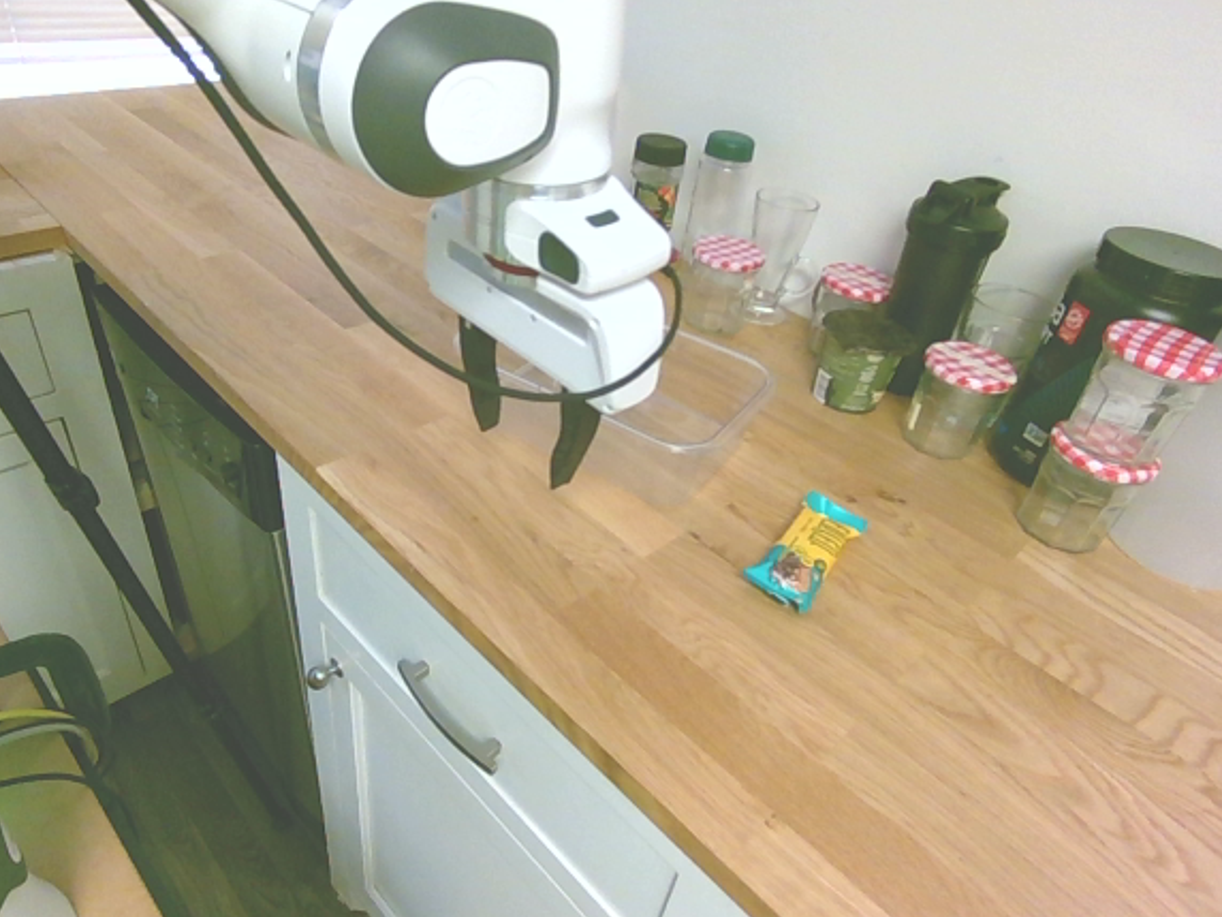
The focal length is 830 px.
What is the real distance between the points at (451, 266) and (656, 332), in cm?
16.5
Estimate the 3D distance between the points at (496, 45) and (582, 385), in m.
0.20
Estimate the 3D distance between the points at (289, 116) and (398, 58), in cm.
9.2
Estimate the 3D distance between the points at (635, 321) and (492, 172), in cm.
12.2
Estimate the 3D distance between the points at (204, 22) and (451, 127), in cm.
14.2
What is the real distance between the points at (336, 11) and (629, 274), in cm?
18.8
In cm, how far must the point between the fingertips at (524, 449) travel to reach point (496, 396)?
4.7
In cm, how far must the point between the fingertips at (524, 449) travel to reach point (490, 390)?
5.1
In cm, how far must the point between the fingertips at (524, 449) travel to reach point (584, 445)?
6.4
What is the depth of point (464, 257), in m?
0.56
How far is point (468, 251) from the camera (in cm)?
55.1
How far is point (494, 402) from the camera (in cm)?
63.4
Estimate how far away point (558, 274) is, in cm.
46.3
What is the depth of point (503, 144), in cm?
39.0
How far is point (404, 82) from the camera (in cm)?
35.2
